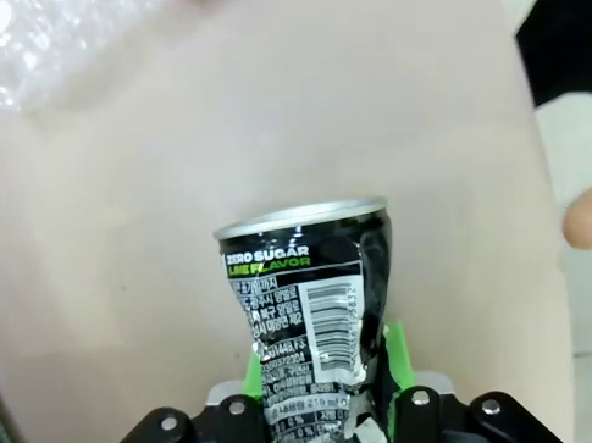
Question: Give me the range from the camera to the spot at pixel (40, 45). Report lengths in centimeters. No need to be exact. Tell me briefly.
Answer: The spot at pixel (40, 45) appears at a camera distance of 13 centimeters.

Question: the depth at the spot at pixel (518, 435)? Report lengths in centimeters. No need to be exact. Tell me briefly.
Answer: The spot at pixel (518, 435) has a depth from the camera of 8 centimeters.

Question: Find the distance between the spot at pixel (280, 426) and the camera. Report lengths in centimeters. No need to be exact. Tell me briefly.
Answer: Seen from the camera, the spot at pixel (280, 426) lies at a depth of 10 centimeters.

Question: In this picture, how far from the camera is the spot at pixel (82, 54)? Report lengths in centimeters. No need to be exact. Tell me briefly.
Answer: The spot at pixel (82, 54) appears at a camera distance of 15 centimeters.

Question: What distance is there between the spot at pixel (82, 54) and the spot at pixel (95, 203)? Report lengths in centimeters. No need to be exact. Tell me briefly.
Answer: Straight-line distance, the spot at pixel (82, 54) to the spot at pixel (95, 203): 6 centimeters.

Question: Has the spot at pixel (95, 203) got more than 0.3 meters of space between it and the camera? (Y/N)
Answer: N

